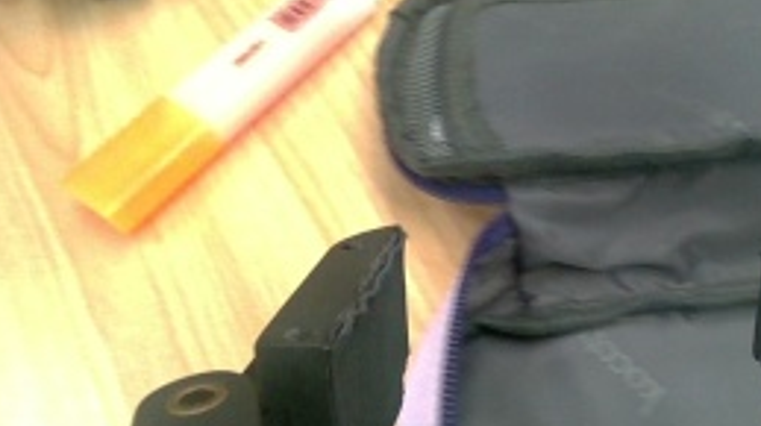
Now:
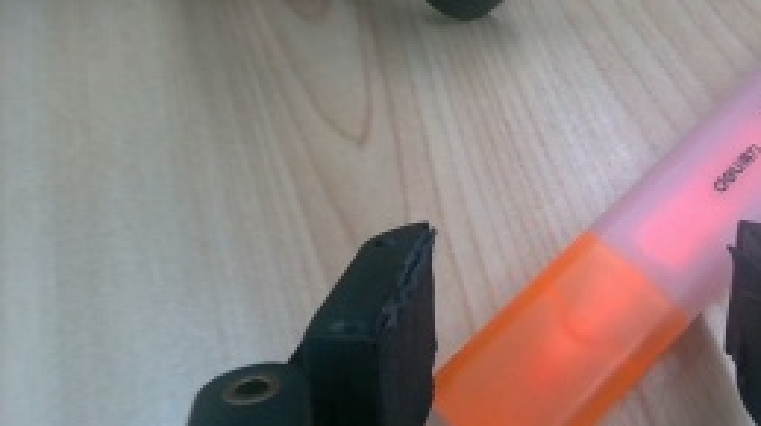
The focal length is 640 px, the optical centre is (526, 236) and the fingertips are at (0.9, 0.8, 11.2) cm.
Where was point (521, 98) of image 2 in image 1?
[151, 38]
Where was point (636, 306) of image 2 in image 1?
[183, 127]
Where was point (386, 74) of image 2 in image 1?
[62, 33]
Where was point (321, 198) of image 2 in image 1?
[17, 109]
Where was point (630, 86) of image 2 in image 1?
[222, 25]
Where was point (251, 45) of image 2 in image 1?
out of view
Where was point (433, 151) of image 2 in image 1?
[92, 74]
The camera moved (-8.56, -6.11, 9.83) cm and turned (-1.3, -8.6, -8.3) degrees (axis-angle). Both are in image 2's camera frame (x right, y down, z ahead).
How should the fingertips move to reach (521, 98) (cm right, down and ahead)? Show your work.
Same point in image 1: (151, 38)
Lens distortion: small
Without the rotation = (151, 38) rotated by (1.3, 8.6, 8.3) degrees = (298, -6)
Shift in x = 298 − 521 = -223 px
Pixels from centre = 298 − 526 = -228 px
Depth = (focal length × move right − pixels from centre × move ahead) / shift = (640 × (-8.56) − (-228) × 9.83) / (-223) = (-5478.4 − (-2241.24)) / (-223) = -3237.16 / (-223) = 14.5 cm
Right of the camera = (x − centre x) × depth / focal length = (521 − 526) × 14.5 / 640 = -0.1 cm
Down from the camera = (y − centre y) × depth / focal length = (98 − 236) × 14.5 / 640 = -3.1 cm
From the fingertips = (right, down, depth) − fingertips = (-0.1, -3.1, 14.5) − (0.9, 0.8, 11.2) = (-1.0, -3.9, 3.3) cm
If I closed now, would that point be between the fingertips? no
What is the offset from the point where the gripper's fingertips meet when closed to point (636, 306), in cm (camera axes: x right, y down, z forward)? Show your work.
Same point in image 1: (183, 127)
Lens distortion: small
Without the rotation = (183, 127) rotated by (1.3, 8.6, 8.3) degrees = (315, 80)
Shift in x = 315 − 636 = -321 px
Pixels from centre = 315 − 526 = -211 px
Depth = (focal length × move right − pixels from centre × move ahead) / shift = (640 × (-8.56) − (-211) × 9.83) / (-321) = (-5478.4 − (-2074.13)) / (-321) = -3404.27 / (-321) = 10.6 cm
Right of the camera = (x − centre x) × depth / focal length = (636 − 526) × 10.6 / 640 = 1.8 cm
Down from the camera = (y − centre y) × depth / focal length = (306 − 236) × 10.6 / 640 = 1.2 cm
From the fingertips = (right, down, depth) − fingertips = (1.8, 1.2, 10.6) − (0.9, 0.8, 11.2) = (0.9, 0.4, -0.6) cm
If I closed now, would that point be between the fingertips? yes
